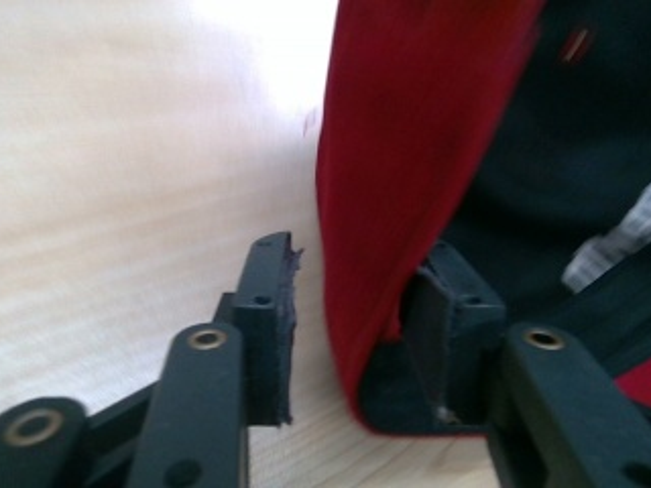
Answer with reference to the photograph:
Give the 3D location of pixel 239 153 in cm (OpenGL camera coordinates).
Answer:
(-4.0, 4.2, -20.1)

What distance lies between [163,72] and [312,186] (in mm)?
99

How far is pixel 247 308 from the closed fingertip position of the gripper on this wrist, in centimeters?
4.3

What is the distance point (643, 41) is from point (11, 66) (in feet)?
0.820

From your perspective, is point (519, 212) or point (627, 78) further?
point (519, 212)

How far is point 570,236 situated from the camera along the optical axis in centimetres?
17.6

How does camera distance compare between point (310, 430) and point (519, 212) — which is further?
point (519, 212)

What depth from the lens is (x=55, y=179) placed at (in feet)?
0.551

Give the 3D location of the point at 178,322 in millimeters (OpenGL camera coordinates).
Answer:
(-52, -27, -151)

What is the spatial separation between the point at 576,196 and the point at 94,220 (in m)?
0.180

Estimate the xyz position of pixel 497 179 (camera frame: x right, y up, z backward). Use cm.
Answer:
(6.4, 2.4, -17.0)

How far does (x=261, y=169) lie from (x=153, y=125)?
0.054m

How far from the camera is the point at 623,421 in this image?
0.178 ft

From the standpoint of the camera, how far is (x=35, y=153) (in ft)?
0.565

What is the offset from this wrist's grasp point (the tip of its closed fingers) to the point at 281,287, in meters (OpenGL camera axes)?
(-0.012, -0.002, 0.031)

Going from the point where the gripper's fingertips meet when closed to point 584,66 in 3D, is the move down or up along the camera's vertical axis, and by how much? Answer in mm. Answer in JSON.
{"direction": "up", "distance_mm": 64}

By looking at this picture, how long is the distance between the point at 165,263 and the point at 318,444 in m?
0.084

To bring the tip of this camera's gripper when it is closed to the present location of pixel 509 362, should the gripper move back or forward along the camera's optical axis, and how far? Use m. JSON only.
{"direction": "back", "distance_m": 0.047}

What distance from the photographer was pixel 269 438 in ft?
0.457

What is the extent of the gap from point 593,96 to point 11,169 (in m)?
0.214

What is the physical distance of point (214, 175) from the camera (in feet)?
0.625

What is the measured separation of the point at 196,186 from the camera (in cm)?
18.5

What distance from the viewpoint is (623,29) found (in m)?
0.139

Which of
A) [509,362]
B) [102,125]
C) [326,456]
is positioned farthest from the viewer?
[102,125]

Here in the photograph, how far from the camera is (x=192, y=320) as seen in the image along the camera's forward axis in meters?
0.153

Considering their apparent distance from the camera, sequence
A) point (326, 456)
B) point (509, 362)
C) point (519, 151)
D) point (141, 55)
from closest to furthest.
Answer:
point (509, 362) < point (326, 456) < point (519, 151) < point (141, 55)
